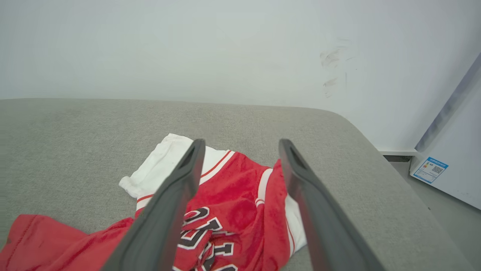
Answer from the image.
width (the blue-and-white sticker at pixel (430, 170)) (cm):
10.0
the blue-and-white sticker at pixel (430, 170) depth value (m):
0.685
